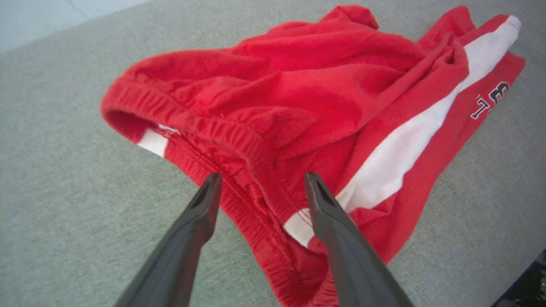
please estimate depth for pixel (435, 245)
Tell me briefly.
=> Relative to the camera, pixel (435, 245) sits at a depth of 14.6 centimetres.
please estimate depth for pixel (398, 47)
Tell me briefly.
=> Relative to the camera, pixel (398, 47) sits at a depth of 15.2 centimetres.
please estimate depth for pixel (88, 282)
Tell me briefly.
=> Relative to the camera, pixel (88, 282) sits at a depth of 13.1 centimetres.
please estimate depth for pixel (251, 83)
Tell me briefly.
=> Relative to the camera, pixel (251, 83) sits at a depth of 12.4 centimetres.
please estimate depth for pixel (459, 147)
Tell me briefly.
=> Relative to the camera, pixel (459, 147) sits at a depth of 16.5 centimetres.
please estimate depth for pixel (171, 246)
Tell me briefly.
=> Relative to the camera, pixel (171, 246) sits at a depth of 6.4 centimetres.
